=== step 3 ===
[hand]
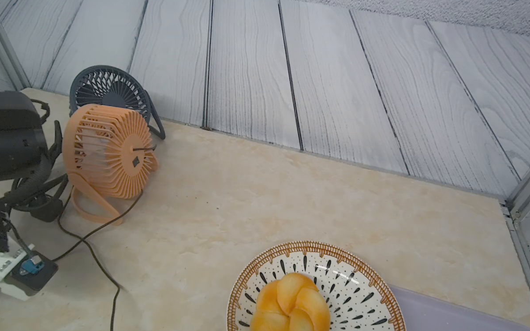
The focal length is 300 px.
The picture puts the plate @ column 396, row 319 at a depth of thirty-one centimetres.
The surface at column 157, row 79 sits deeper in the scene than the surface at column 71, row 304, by thirty-four centimetres.
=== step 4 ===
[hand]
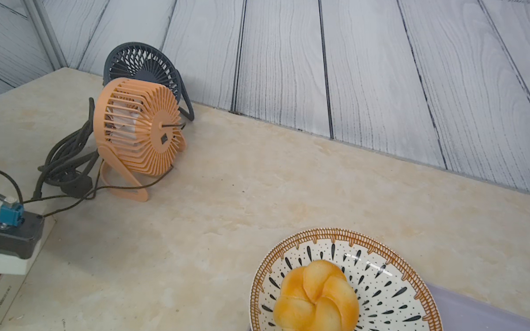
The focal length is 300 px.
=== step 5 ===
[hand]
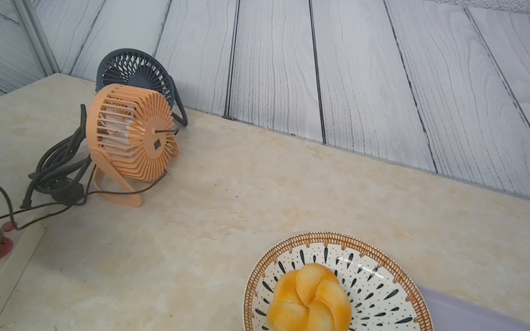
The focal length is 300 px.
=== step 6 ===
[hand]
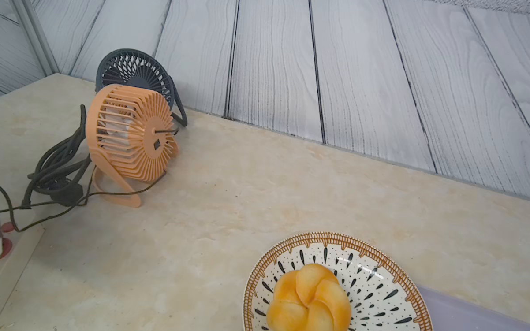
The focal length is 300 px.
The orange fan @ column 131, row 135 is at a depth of forty-one centimetres.
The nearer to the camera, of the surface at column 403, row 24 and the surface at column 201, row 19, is the surface at column 403, row 24.
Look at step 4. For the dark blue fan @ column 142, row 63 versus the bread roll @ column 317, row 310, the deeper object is the dark blue fan.
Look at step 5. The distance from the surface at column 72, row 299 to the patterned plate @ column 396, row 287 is thirty-seven centimetres.
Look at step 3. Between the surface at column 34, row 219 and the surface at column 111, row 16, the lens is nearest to the surface at column 34, row 219.
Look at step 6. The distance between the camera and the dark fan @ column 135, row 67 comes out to fifty-five centimetres.
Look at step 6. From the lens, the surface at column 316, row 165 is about fifty-three centimetres away.
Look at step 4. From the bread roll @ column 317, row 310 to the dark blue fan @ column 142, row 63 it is forty-eight centimetres.
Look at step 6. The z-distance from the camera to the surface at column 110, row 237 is forty centimetres.
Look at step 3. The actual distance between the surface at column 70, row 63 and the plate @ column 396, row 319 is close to eighty-four centimetres.
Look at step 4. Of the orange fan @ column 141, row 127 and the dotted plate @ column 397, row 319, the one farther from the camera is the orange fan.
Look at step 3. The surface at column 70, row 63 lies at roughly seventy-five centimetres from the camera.
